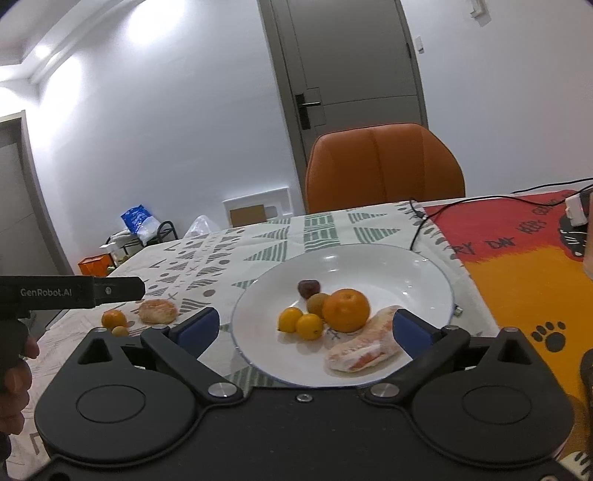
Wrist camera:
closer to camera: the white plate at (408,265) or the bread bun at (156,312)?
the white plate

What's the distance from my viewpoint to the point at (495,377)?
5.2 centimetres

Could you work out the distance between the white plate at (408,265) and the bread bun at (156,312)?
32.0 centimetres

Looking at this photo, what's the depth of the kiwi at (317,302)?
26.6 centimetres

